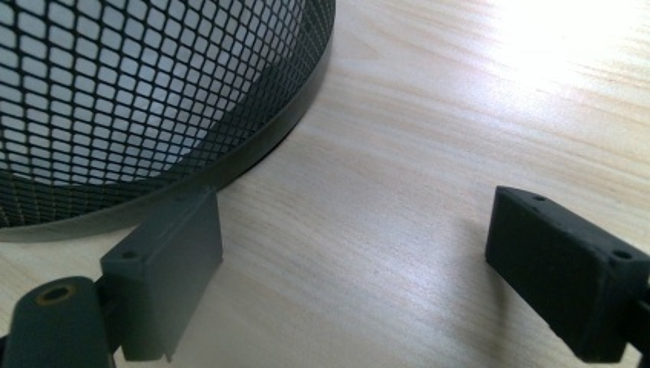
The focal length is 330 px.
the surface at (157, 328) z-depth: 3 in.
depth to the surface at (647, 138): 6 in.
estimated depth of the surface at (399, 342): 5 in.
